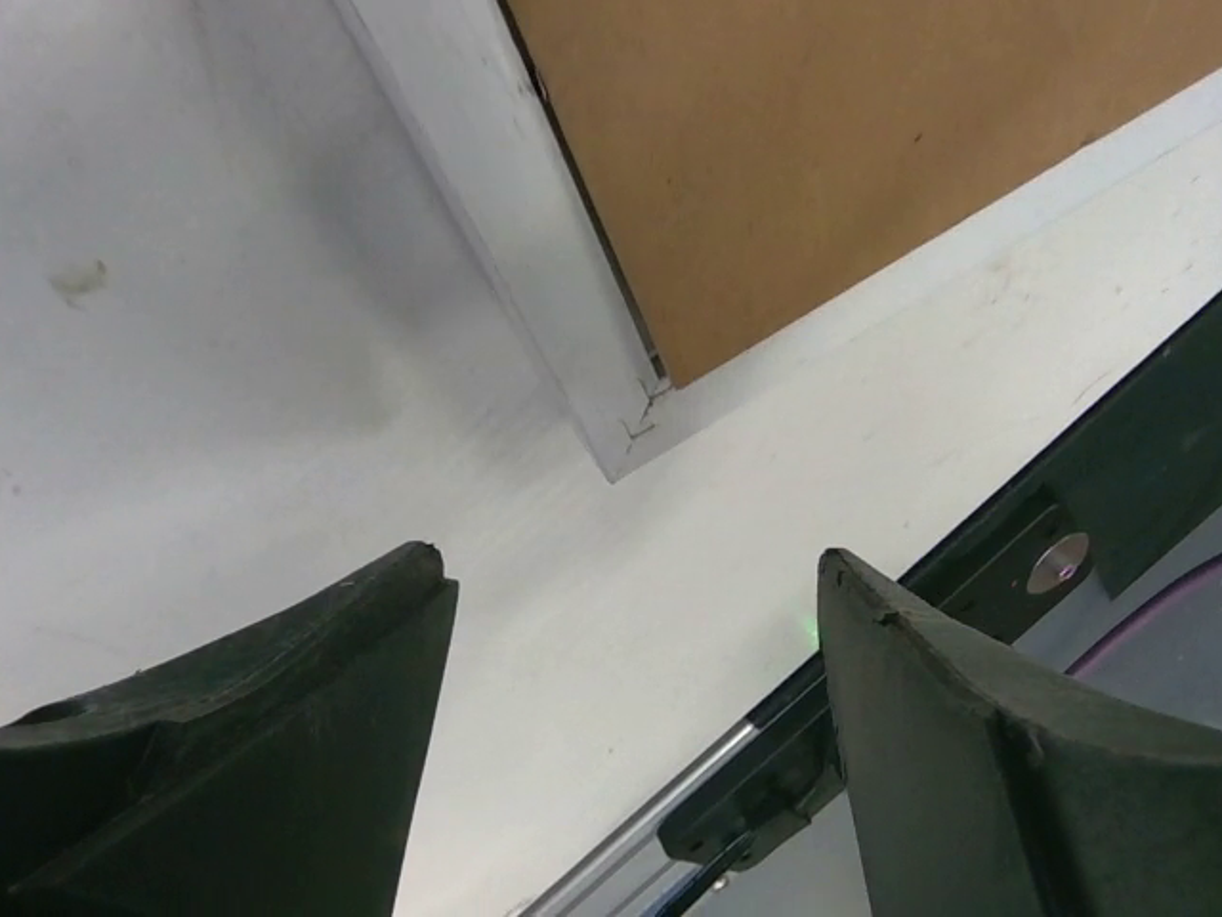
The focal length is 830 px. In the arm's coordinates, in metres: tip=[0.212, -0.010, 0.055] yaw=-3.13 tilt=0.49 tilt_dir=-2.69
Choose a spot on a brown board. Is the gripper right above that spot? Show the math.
Brown board: pixel (795, 132)
Spot straight below the gripper: (540, 417)
Error right in the picture ~ 0.048 m
Error up in the picture ~ 0.060 m
Picture right, in the arm's axes = (cos(yaw), sin(yaw)) = (cos(-3.13), sin(-3.13)) = (-1.000, -0.012)
Picture up, in the arm's axes = (-sin(yaw), cos(yaw)) = (0.012, -1.000)
Move = error right * picture right + error up * picture up = 0.048 * (-1.000, -0.012) + 0.060 * (0.012, -1.000) = (-0.047, -0.061) m
Target = tip + move = (0.212, -0.010) + (-0.047, -0.061) = (0.165, -0.071) m
Length of the move = sqrt((-0.047)**2 + (-0.061)**2) = 0.077 m
Lined up (within 0.02 m)? 0.077 >= 0.02, so no
